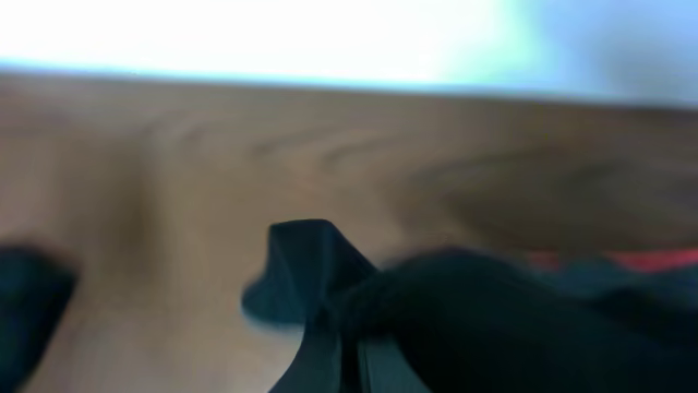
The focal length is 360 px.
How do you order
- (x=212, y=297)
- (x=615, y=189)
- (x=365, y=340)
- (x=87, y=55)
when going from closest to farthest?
(x=365, y=340), (x=615, y=189), (x=212, y=297), (x=87, y=55)

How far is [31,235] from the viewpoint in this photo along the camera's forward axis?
494 mm

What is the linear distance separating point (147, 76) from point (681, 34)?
0.625 m

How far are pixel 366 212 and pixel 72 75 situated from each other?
0.597 m

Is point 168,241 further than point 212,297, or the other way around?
point 168,241

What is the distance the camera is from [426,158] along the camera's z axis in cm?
36.5

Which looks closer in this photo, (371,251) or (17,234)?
(371,251)

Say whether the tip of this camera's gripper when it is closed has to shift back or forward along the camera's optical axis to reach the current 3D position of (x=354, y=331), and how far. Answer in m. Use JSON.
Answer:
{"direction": "back", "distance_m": 0.022}

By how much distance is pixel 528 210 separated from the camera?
31.9 centimetres

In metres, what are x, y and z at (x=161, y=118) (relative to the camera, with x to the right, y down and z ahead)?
(-0.262, -0.109, 0.502)

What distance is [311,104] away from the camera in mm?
433

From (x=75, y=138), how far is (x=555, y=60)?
2.120ft

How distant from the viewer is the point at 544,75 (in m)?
0.322

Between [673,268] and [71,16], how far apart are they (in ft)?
2.299

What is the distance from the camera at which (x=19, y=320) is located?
0.399m

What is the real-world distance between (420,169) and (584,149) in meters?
0.150

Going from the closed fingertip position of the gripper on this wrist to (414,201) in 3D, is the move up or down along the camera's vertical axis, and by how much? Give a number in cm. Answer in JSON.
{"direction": "up", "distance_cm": 2.8}

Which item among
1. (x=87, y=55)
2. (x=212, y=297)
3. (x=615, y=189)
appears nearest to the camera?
(x=615, y=189)

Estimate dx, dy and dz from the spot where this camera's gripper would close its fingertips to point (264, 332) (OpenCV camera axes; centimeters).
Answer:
(-8.0, 10.1, 25.5)

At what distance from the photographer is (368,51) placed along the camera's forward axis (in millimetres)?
360

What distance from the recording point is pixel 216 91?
490 mm

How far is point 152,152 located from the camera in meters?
0.483

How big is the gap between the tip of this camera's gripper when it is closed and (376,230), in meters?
0.260

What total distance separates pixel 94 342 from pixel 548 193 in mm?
509

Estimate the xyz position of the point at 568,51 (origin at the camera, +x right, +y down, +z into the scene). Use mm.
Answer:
(184, -118, 290)

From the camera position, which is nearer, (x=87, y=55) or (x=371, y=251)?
(x=371, y=251)

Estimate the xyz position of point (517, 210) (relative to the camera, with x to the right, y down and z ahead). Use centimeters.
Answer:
(15.7, 1.4, 32.2)
